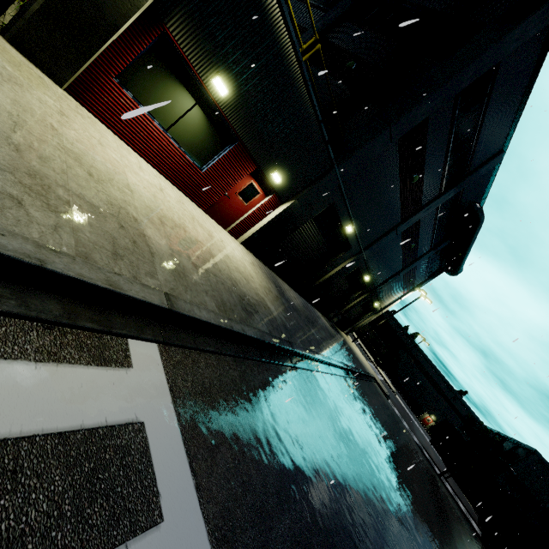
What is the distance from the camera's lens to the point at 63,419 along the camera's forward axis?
7.05ft

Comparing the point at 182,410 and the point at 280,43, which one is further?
the point at 280,43

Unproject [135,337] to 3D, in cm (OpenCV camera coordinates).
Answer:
(-167, 76, 330)

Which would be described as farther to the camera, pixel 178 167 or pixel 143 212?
pixel 178 167

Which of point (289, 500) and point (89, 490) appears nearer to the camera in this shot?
point (89, 490)

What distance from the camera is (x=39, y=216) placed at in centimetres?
290

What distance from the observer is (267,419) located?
485 centimetres

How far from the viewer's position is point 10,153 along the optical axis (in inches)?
123

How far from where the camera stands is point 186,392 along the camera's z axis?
3.53m

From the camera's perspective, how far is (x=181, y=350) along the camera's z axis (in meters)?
3.99

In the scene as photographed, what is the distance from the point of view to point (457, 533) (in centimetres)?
1393

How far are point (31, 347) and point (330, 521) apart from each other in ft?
16.6

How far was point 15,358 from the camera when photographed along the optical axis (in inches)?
84.1

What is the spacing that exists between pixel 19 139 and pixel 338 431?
9.07 m

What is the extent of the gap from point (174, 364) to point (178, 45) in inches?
268

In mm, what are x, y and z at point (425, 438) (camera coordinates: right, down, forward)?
(23493, 25490, 42594)

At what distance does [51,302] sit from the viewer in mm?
2609

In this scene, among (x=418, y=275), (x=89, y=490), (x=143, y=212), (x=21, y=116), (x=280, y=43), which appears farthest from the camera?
(x=418, y=275)

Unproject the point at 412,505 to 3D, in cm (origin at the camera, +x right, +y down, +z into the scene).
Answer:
(484, 812, 964)

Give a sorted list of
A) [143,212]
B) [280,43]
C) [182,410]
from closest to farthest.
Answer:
1. [182,410]
2. [143,212]
3. [280,43]

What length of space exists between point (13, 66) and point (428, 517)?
57.3 feet

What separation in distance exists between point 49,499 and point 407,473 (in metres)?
15.3

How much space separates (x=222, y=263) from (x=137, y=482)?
5.61 meters
